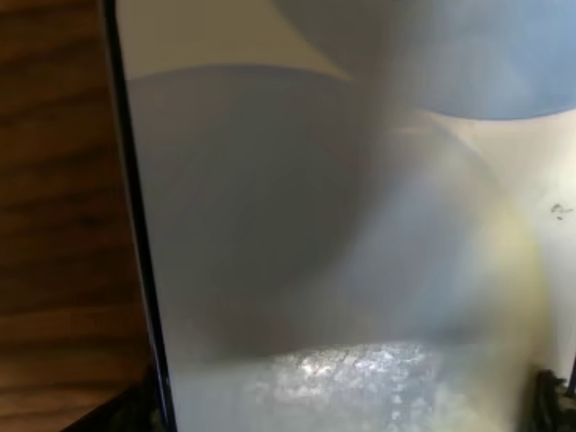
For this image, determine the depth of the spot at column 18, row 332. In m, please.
0.097 metres
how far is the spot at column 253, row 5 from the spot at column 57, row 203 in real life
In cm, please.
4.5 centimetres
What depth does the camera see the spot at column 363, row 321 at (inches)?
3.5 inches
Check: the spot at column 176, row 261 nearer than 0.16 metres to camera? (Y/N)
Y
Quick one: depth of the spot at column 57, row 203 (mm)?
88 millimetres
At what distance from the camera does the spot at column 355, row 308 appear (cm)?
8.7 centimetres
